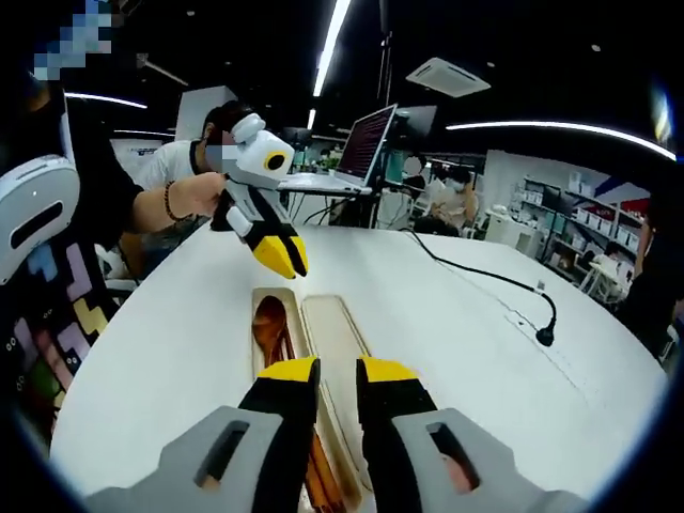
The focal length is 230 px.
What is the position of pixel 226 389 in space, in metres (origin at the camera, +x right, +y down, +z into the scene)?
(-0.093, 0.110, 0.145)

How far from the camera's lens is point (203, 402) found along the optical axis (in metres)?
0.13

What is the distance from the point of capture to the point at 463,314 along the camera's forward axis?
0.962 feet

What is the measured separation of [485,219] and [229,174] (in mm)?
3523

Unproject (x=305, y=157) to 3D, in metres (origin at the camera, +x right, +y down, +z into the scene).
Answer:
(-0.645, -1.879, 3.987)

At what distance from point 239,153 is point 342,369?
257 mm

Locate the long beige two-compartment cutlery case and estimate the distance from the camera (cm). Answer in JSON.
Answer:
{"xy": [340, 363], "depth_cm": 19.6}

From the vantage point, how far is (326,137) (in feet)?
16.29

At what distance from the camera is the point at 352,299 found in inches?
12.05

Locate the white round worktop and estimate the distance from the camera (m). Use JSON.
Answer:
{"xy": [470, 342], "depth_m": 0.236}

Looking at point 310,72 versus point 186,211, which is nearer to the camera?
point 186,211

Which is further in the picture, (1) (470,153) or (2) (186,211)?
(1) (470,153)

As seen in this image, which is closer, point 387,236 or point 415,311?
point 415,311

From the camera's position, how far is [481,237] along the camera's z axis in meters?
2.87

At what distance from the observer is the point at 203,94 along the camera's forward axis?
9.732 ft

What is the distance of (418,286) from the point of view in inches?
14.31

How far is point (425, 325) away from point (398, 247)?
30.2 cm

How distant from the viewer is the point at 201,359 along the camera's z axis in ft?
0.54

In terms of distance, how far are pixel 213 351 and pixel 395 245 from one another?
476 millimetres
